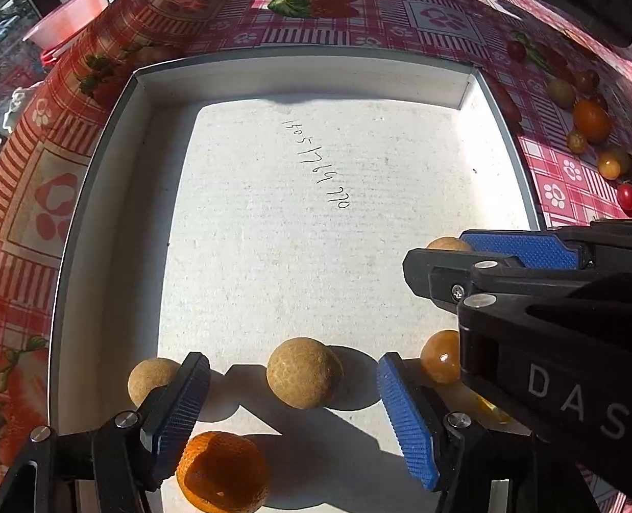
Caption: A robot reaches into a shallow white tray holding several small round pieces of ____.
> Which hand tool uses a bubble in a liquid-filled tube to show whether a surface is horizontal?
A spirit level
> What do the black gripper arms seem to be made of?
They seem to be made of hard black plastic with metal screws.
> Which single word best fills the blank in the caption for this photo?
Fruit
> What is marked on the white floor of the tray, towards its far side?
Handwritten dark numbers
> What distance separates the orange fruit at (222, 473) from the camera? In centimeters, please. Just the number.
8.6
